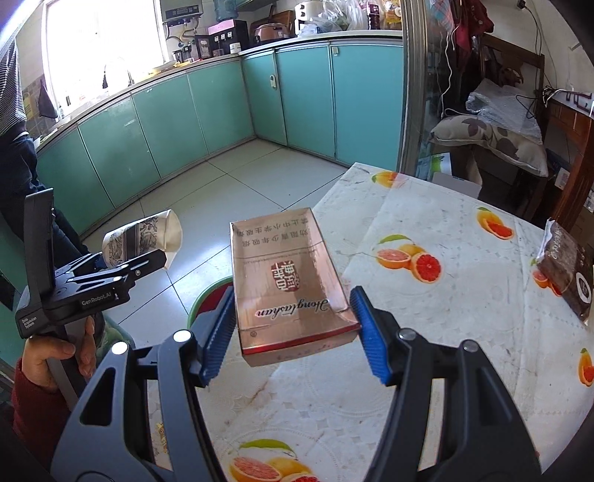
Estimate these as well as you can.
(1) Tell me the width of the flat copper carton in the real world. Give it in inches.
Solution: About 2.0 inches
